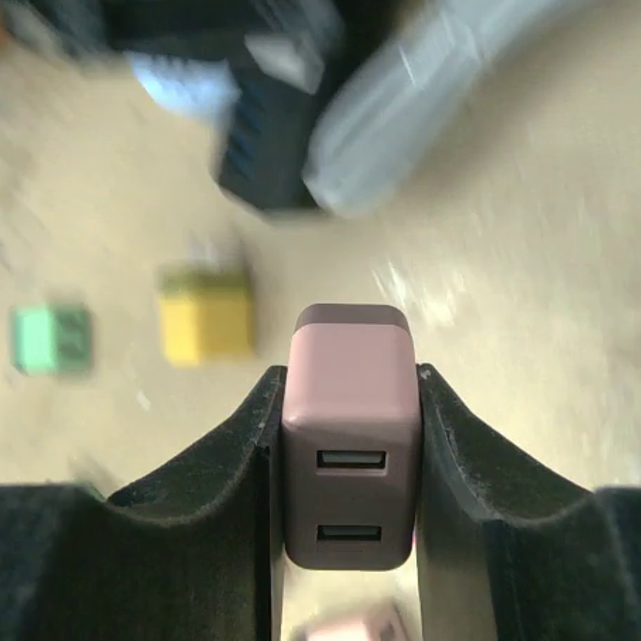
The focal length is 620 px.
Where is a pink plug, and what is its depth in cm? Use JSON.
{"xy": [349, 431], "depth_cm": 10.6}
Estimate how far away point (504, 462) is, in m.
0.086
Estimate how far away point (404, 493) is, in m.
0.113
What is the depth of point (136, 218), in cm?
37.2
